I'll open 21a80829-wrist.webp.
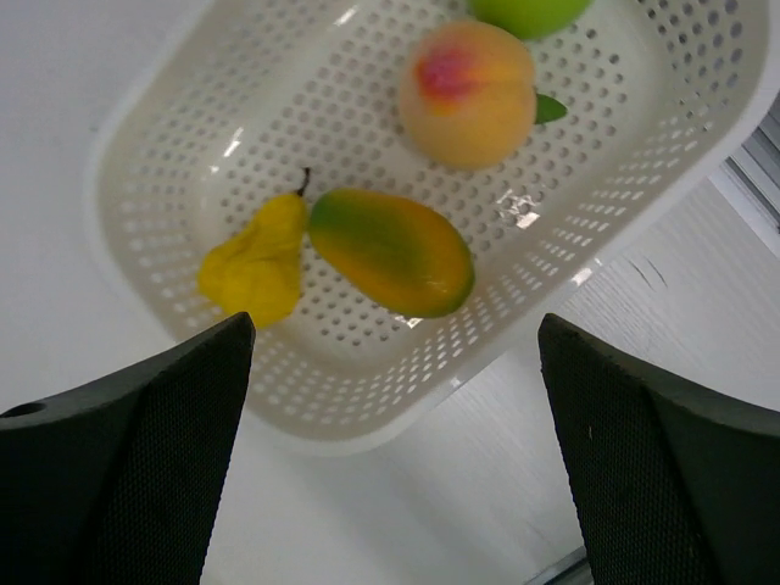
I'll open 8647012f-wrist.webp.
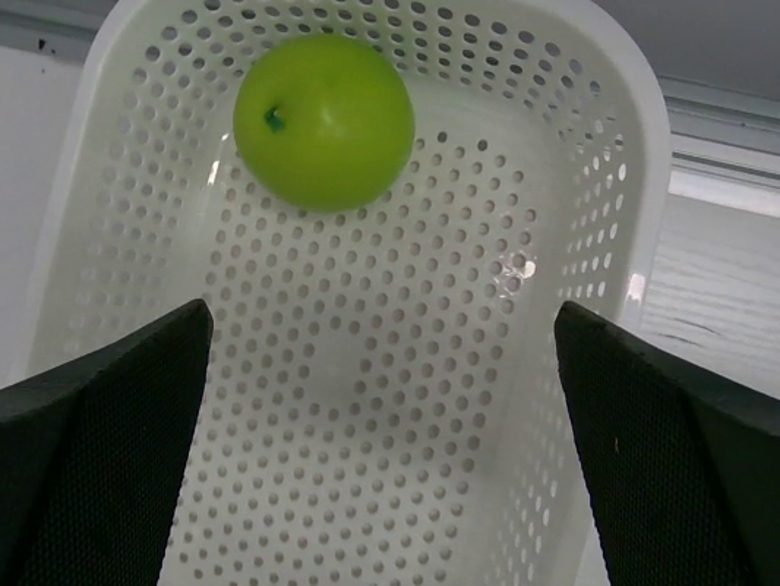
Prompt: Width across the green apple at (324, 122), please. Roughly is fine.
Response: Close to 80 mm.

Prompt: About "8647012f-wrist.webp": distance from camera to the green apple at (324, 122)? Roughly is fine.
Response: About 234 mm.

